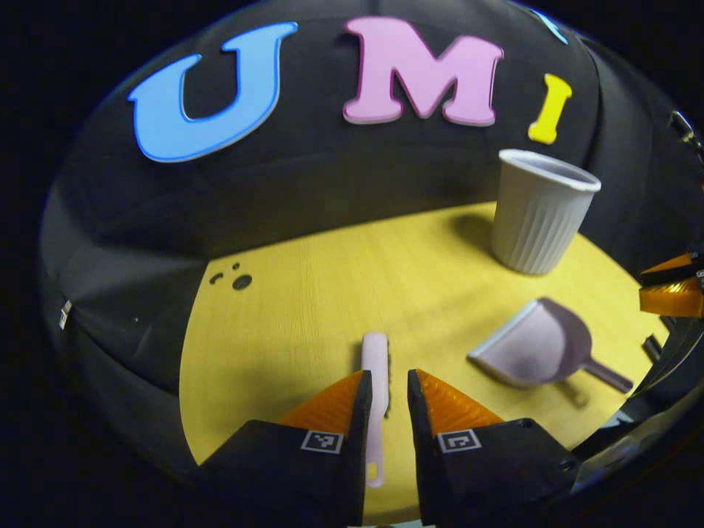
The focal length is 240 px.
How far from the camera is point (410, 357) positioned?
341 millimetres

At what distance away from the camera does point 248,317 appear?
0.454 metres

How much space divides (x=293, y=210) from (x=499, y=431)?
51.2 centimetres

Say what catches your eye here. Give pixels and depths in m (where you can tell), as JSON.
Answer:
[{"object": "yellow tabletop", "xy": [295, 323], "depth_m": 0.429}, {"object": "dustpan", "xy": [531, 345]}, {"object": "small pink broom", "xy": [375, 353]}]

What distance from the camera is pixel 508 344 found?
0.310 m

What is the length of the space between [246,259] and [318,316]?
0.988 feet

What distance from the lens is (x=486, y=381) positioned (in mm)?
276

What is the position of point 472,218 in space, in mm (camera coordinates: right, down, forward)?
(361, -159, 631)

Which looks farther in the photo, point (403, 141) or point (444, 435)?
point (403, 141)

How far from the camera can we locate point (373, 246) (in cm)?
57.8

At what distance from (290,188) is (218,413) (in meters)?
0.502

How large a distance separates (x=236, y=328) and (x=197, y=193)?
0.317 metres

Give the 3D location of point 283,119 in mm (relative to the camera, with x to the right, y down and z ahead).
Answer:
(-128, -280, 321)

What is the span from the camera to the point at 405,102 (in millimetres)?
334

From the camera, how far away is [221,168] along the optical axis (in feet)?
1.160

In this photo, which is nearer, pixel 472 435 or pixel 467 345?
pixel 472 435

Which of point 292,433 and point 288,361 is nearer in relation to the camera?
point 292,433

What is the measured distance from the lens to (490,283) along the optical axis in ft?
1.423
